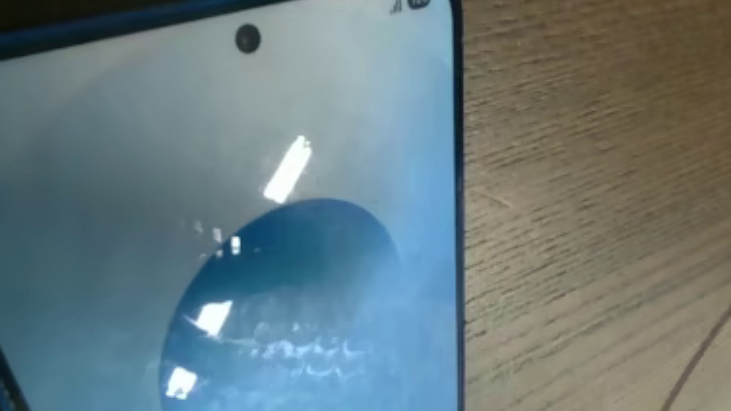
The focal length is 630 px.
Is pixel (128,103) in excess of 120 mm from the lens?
no
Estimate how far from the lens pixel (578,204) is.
147 mm
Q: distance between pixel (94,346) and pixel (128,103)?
30 mm
